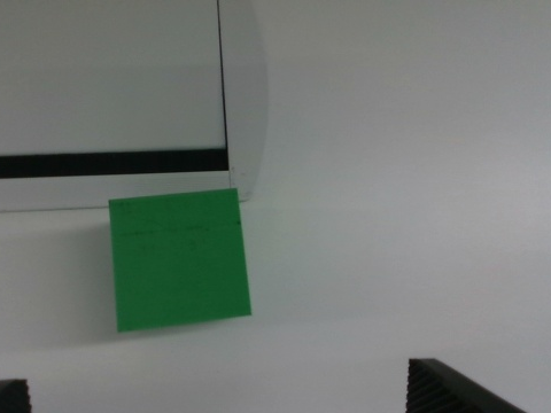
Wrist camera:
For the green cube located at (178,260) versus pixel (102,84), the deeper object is pixel (102,84).
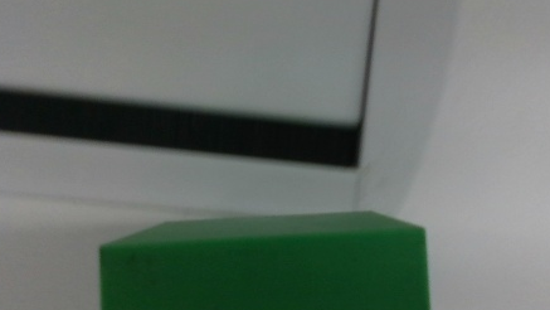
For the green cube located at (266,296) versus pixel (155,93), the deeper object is pixel (155,93).
